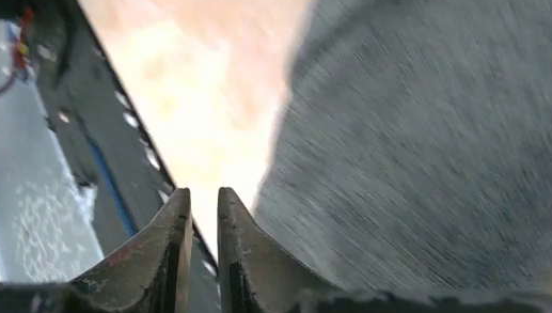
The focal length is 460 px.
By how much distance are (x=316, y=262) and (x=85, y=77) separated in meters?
0.231

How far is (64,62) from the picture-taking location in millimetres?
348

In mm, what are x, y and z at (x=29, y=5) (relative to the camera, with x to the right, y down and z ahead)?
(-211, -129, 366)

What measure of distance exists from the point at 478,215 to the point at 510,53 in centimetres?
4.7

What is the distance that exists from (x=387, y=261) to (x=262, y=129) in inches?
2.94

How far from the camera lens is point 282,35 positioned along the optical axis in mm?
188

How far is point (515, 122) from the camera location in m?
0.134

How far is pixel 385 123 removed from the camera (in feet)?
0.529

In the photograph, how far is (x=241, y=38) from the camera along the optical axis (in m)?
0.204

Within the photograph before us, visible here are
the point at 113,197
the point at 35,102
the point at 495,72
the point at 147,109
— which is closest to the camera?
the point at 495,72

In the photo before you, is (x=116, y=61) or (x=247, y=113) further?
(x=116, y=61)

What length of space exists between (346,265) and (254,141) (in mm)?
66

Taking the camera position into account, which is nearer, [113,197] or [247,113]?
[247,113]

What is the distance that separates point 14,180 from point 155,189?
32.5 centimetres

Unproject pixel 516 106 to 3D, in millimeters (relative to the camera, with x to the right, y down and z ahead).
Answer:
(64, -14, 133)

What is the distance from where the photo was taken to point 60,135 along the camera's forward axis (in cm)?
37.2

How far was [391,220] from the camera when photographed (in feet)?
0.548

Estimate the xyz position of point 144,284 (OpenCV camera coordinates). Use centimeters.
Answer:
(-2.1, 2.1, 7.3)

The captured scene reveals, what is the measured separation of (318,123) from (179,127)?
98 mm

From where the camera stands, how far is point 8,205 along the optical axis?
0.548 m

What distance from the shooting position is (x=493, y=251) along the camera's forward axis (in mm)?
144

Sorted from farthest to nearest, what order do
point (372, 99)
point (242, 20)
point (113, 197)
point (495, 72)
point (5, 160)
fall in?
point (5, 160)
point (113, 197)
point (242, 20)
point (372, 99)
point (495, 72)
